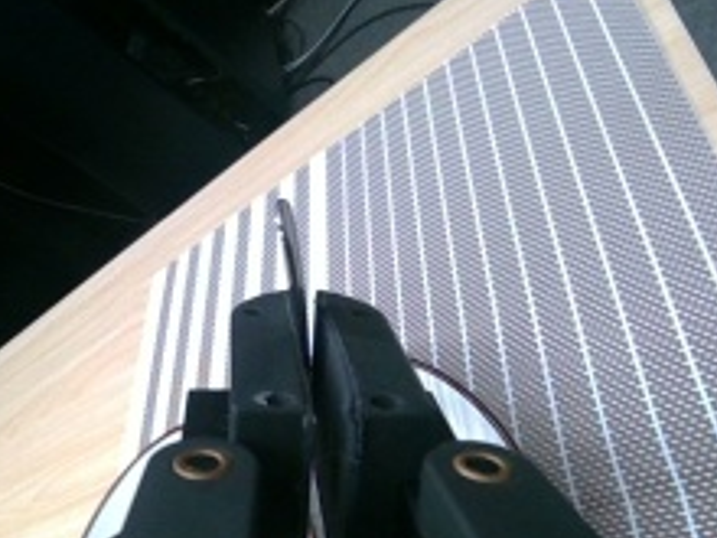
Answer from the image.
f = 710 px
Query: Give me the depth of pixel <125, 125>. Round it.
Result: about 159 cm
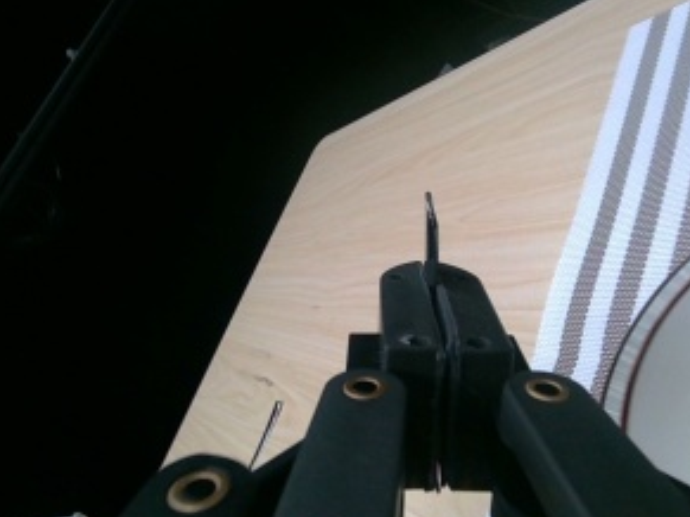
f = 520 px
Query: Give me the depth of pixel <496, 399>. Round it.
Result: about 8 cm
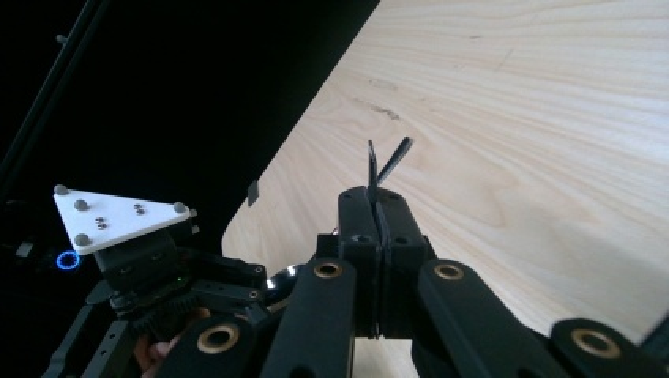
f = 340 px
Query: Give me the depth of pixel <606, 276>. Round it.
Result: about 13 cm
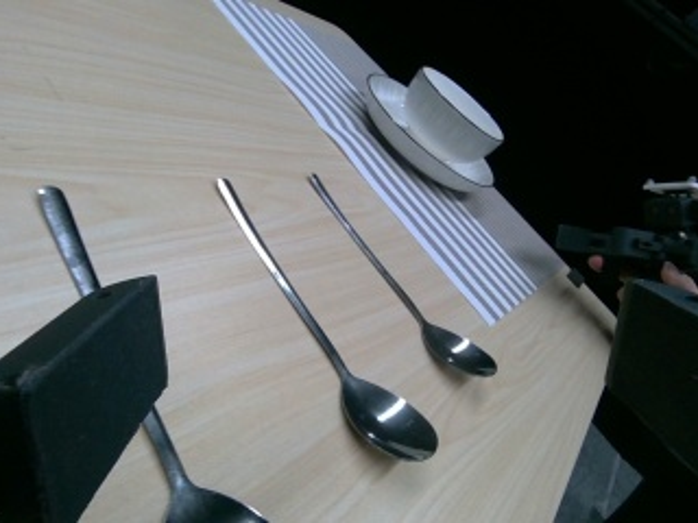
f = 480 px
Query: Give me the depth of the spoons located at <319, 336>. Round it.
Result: about 24 cm
